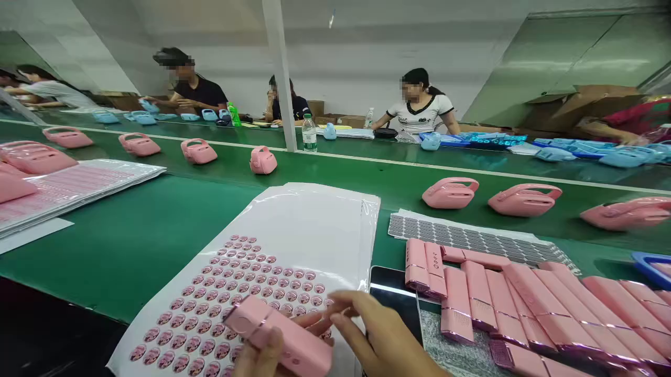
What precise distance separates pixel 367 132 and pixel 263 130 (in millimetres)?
812

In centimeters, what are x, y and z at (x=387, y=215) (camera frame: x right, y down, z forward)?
(15.1, 8.5, 42.8)

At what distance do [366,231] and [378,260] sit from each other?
0.078 m

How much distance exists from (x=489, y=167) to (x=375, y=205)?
102.2 cm

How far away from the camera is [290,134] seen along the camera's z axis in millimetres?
764

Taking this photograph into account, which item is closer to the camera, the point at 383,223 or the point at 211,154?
the point at 383,223

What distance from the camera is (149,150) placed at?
744 mm

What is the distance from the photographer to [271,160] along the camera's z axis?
608 millimetres

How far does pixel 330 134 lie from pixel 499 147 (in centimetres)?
111.8

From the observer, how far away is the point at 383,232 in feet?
1.266

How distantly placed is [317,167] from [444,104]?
3.998 ft

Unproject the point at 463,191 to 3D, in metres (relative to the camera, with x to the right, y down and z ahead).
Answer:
(0.355, -0.001, 0.430)

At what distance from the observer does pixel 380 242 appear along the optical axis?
1.197ft

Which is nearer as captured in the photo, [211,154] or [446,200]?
[446,200]

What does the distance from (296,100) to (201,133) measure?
3.378ft

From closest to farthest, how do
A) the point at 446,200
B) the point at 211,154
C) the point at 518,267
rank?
the point at 518,267 < the point at 446,200 < the point at 211,154

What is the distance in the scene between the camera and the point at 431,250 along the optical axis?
32.3 centimetres

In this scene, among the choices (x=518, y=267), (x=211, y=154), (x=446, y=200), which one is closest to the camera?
(x=518, y=267)

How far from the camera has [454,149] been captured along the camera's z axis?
1.085 metres

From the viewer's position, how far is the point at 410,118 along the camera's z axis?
133.4 centimetres

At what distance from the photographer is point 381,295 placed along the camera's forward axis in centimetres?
26.2

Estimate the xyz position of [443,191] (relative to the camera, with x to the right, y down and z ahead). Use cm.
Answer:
(30.2, 0.1, 43.1)

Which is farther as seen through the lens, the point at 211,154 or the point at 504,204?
the point at 211,154
